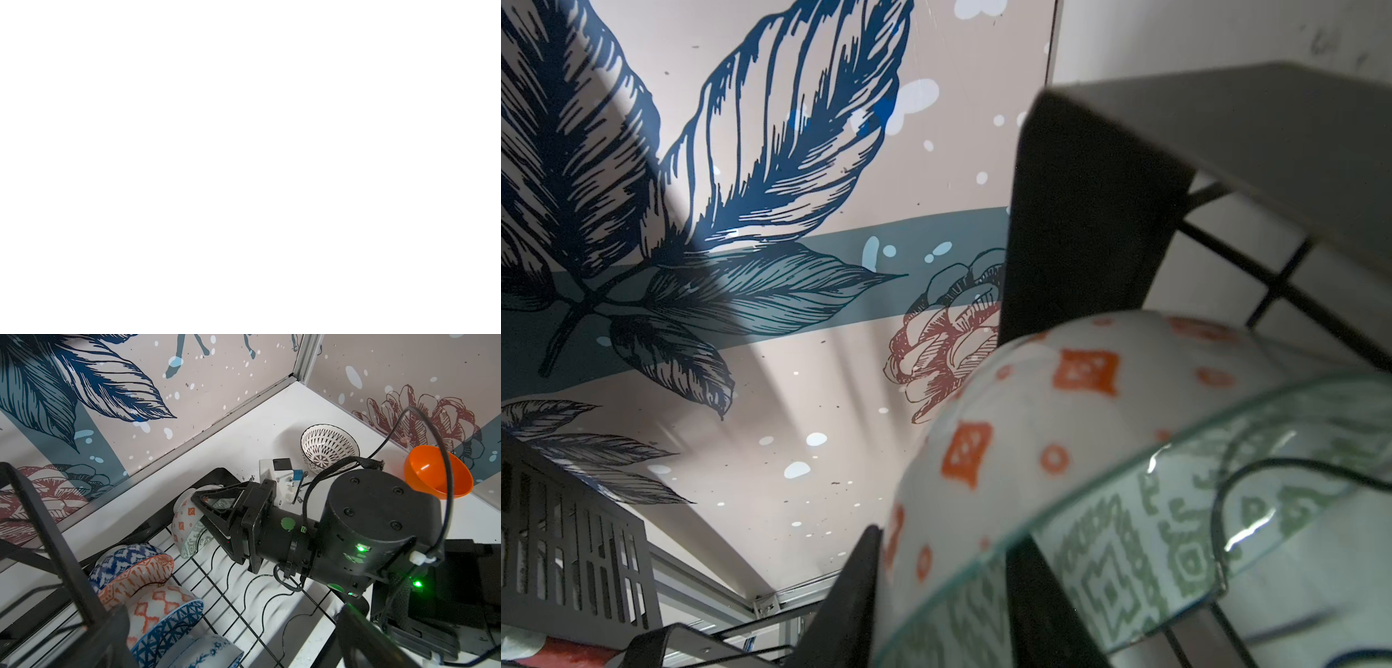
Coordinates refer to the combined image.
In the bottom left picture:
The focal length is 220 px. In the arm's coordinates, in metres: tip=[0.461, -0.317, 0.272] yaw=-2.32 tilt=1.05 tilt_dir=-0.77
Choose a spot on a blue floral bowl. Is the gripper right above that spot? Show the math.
Blue floral bowl: at (203, 658)
Spot straight below the gripper: (222, 633)
Gap right in the image ≈ -0.018 m
Gap up in the image ≈ -0.022 m
Image right, in the arm's axes = (cos(yaw), sin(yaw)) = (cos(-2.32), sin(-2.32)) = (-0.681, -0.732)
Image up, in the arm's axes = (-sin(yaw), cos(yaw)) = (0.732, -0.681)
Move = gap right * image right + gap up * image up = -0.018 * (-0.681, -0.732) + (-0.022) * (0.732, -0.681) = (-0.004, 0.028) m
Goal = tip + move = (0.461, -0.317) + (-0.004, 0.028) = (0.457, -0.289) m
Distance to move = sqrt((-0.004)^2 + 0.028^2) = 0.028 m
Lined up (within 0.02 m)? 0.028 >= 0.02, so no
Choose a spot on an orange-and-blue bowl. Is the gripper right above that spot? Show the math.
Orange-and-blue bowl: at (164, 612)
Spot straight below the gripper: (222, 633)
Gap right in the image ≈ -0.060 m
Gap up in the image ≈ 0.014 m
Image right, in the arm's axes = (cos(yaw), sin(yaw)) = (cos(-2.32), sin(-2.32)) = (-0.681, -0.732)
Image up, in the arm's axes = (-sin(yaw), cos(yaw)) = (0.732, -0.681)
Move = gap right * image right + gap up * image up = -0.060 * (-0.681, -0.732) + 0.014 * (0.732, -0.681) = (0.051, 0.034) m
Goal = tip + move = (0.461, -0.317) + (0.051, 0.034) = (0.512, -0.283) m
Distance to move = sqrt(0.051^2 + 0.034^2) = 0.061 m
Lined up (within 0.02 m)? 0.061 >= 0.02, so no
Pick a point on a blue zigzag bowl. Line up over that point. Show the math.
Blue zigzag bowl: at (124, 560)
Spot straight below the gripper: (222, 633)
Gap right in the image ≈ -0.112 m
Gap up in the image ≈ 0.064 m
Image right, in the arm's axes = (cos(yaw), sin(yaw)) = (cos(-2.32), sin(-2.32)) = (-0.681, -0.732)
Image up, in the arm's axes = (-sin(yaw), cos(yaw)) = (0.732, -0.681)
Move = gap right * image right + gap up * image up = -0.112 * (-0.681, -0.732) + 0.064 * (0.732, -0.681) = (0.123, 0.038) m
Goal = tip + move = (0.461, -0.317) + (0.123, 0.038) = (0.584, -0.279) m
Distance to move = sqrt(0.123^2 + 0.038^2) = 0.129 m
Lined up already (within 0.02 m)? 0.129 >= 0.02, so no
